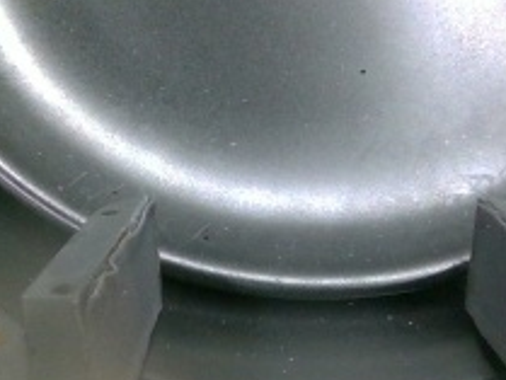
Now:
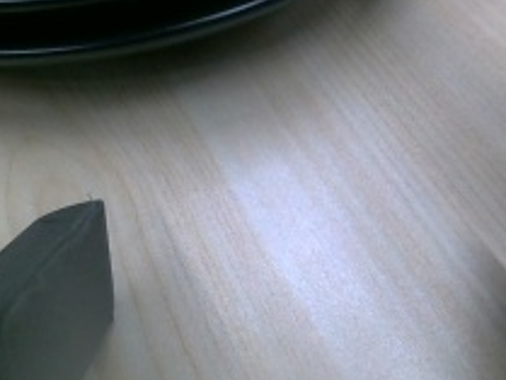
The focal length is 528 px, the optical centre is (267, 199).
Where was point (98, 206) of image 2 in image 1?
on the gripper
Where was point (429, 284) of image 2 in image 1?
out of view
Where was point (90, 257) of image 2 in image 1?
on the gripper
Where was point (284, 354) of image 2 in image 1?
out of view
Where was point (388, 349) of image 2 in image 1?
out of view
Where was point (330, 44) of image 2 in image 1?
out of view
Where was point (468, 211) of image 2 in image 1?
out of view
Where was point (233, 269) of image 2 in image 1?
out of view
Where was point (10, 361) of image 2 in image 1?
on the gripper
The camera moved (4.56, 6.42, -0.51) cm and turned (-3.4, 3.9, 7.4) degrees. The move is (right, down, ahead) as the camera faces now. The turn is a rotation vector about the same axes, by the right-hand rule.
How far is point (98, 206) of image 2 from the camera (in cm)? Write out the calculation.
Match in image 1: it moves with the camera, so can't triangulate
Depth by eye ~ 8.3 cm
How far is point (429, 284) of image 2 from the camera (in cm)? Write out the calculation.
Match in image 1: out of view, so can't triangulate
Depth by eye ~ 10.4 cm
